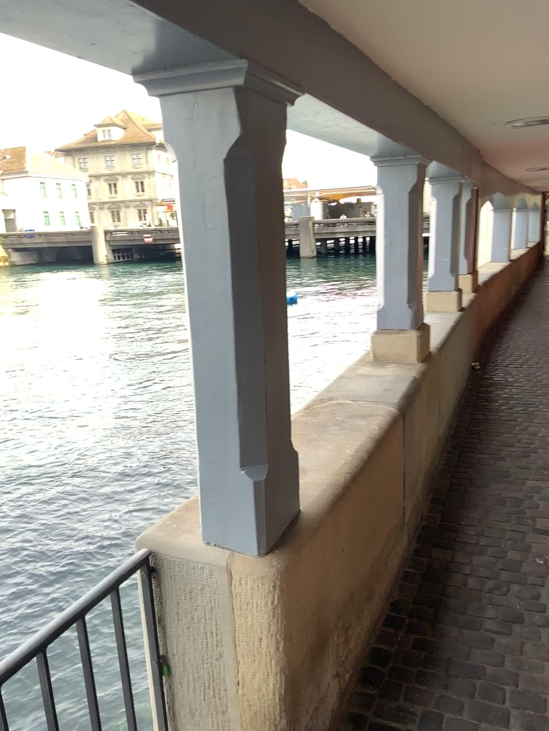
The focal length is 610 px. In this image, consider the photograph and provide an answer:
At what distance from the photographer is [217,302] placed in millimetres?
1425

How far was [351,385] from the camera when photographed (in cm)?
302

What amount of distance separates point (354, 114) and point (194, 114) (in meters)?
0.87

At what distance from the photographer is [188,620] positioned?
164cm

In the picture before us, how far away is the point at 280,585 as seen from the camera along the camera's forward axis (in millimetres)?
1567

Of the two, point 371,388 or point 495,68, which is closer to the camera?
point 495,68

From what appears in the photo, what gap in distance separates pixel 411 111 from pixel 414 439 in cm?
167

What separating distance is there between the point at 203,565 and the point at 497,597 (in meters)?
1.49

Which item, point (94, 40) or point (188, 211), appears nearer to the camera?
point (94, 40)

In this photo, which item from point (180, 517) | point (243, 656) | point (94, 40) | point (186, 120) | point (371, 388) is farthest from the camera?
point (371, 388)

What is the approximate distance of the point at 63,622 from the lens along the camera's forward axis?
139 centimetres

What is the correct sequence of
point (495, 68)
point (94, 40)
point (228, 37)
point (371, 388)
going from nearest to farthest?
point (94, 40) → point (228, 37) → point (495, 68) → point (371, 388)

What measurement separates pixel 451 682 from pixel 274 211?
5.52 ft

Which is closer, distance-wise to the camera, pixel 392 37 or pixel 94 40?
pixel 94 40

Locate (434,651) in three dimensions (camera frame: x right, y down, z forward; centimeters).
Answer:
(59, 107, 221)

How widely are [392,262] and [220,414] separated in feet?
7.02

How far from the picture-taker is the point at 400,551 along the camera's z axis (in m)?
2.85

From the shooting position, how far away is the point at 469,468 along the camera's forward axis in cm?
372

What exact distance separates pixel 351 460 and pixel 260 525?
2.23 ft

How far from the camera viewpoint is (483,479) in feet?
11.6

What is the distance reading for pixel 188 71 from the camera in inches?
48.5

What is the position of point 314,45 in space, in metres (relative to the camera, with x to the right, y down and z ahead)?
(0.11, -0.85, 1.65)

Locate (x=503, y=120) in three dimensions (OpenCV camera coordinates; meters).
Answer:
(1.44, -1.49, 3.81)
